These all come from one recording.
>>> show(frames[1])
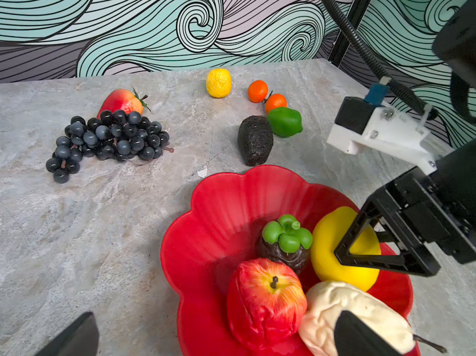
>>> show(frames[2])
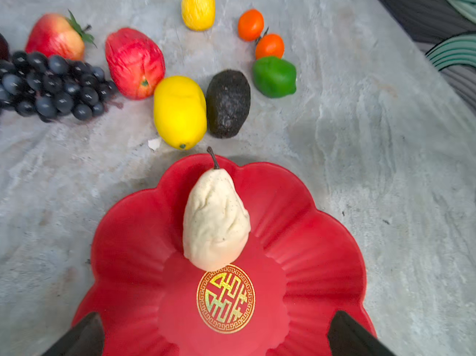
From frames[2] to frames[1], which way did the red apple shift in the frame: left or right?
right
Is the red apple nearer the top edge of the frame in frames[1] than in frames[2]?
no
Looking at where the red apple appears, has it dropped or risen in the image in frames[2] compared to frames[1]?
risen
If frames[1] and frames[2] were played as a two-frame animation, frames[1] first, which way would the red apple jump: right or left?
left
